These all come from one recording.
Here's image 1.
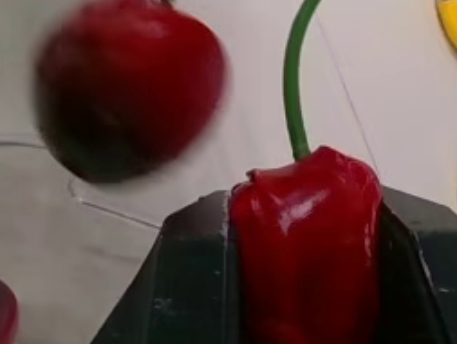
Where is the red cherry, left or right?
Left.

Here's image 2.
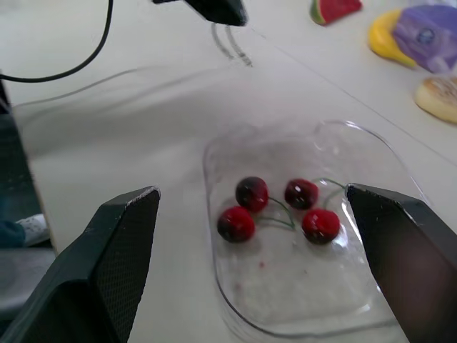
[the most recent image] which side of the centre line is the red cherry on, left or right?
Right.

